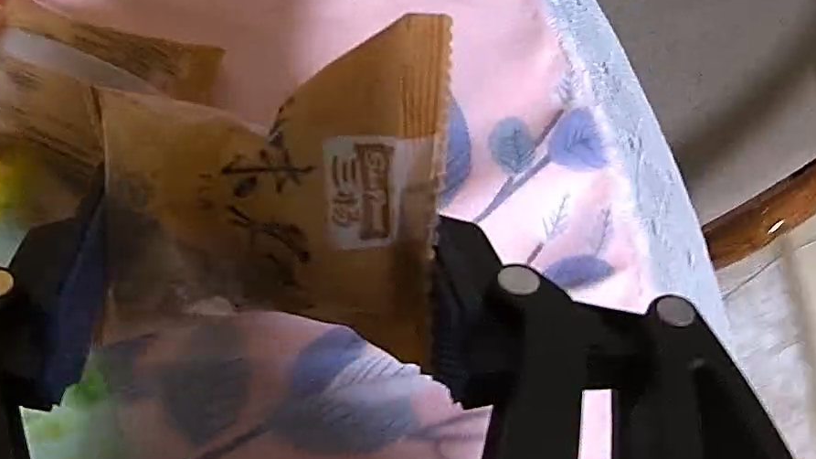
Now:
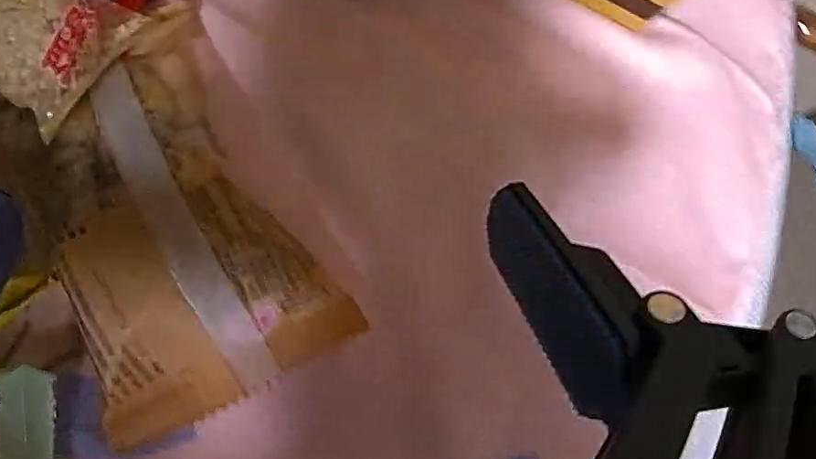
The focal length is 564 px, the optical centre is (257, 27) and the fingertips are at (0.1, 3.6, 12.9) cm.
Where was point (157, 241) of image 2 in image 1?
[79, 79]
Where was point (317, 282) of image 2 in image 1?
[179, 50]
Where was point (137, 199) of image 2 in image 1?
[54, 69]
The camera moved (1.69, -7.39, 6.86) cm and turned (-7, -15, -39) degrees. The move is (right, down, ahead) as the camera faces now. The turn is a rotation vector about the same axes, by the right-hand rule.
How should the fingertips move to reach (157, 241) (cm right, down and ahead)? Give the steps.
Same point in image 1: (79, 79)
Lens distortion: small
With the camera's turn undone = (79, 79) rotated by (7, 15, 39) degrees = (250, -57)
Parallax in y = -57 − 241 = -298 px
Pixels from centre = -57 − 27 = -84 px
Depth = (focal length × move down − pixels from centre × move ahead) / parallax = (564 × (-7.39) − (-84) × 6.86) / (-298) = (-4167.96 − (-576.24)) / (-298) = -3591.72 / (-298) = 12.1 cm
Right of the camera ≈ -2.3 cm
Down from the camera ≈ 4.8 cm
Offset = (right, down, depth) − fingertips = (-2.3, 4.8, 12.1) − (0.1, 3.6, 12.9) = (-2.4, 1.2, -0.8) cm
Between the fingers? maybe
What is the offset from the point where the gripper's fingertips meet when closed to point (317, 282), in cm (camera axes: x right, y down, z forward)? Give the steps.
Same point in image 1: (179, 50)
Lens distortion: noticeable, but triangulation still works here
With the camera's turn undone = (179, 50) rotated by (7, 15, 39) degrees = (342, -20)
Parallax in y = -20 − 282 = -302 px
Pixels from centre = -20 − 27 = -47 px
Depth = (focal length × move down − pixels from centre × move ahead) / parallax = (564 × (-7.39) − (-47) × 6.86) / (-302) = (-4167.96 − (-322.42)) / (-302) = -3845.54 / (-302) = 12.7 cm
Right of the camera ≈ 1.5 cm
Down from the camera ≈ 6.2 cm
Offset = (right, down, depth) − fingertips = (1.5, 6.2, 12.7) − (0.1, 3.6, 12.9) = (1.4, 2.6, -0.2) cm
Between the fingers? no
